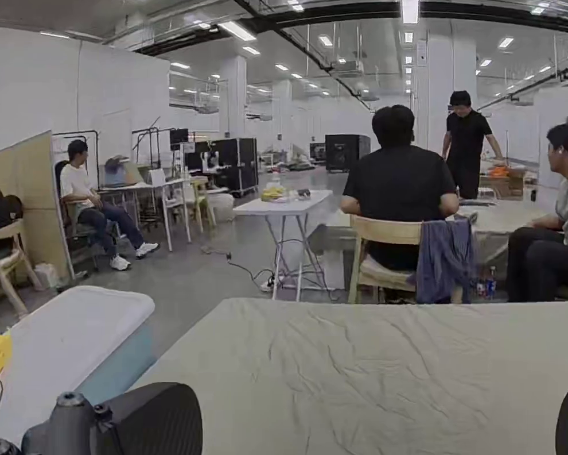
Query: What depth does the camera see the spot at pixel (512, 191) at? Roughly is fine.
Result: 502 centimetres
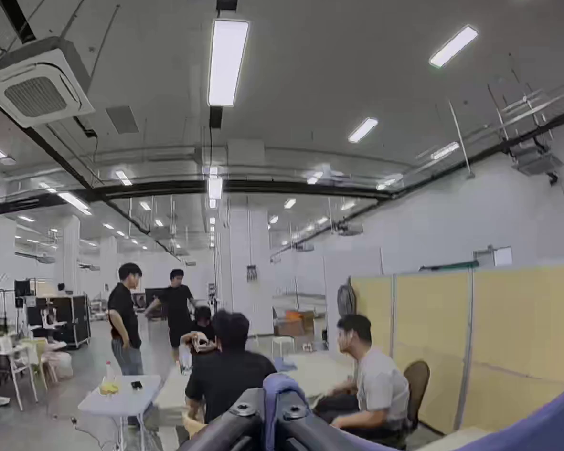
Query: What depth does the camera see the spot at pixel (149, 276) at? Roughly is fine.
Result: 695 centimetres
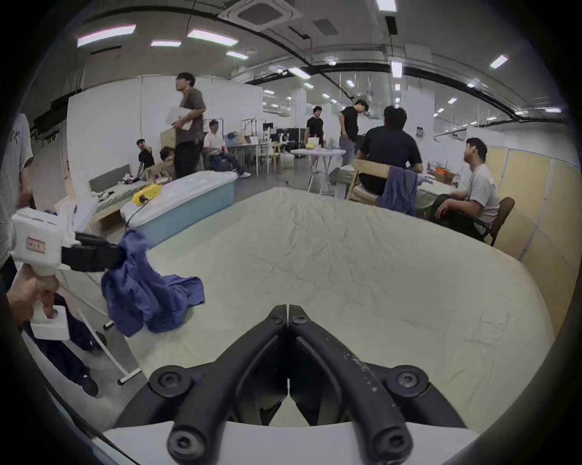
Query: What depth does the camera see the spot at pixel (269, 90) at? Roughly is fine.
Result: 584 centimetres
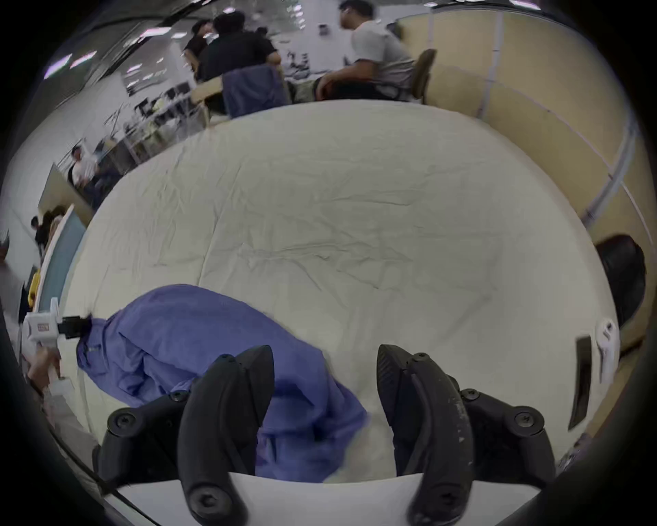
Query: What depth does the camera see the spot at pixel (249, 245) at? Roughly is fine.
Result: 25 centimetres
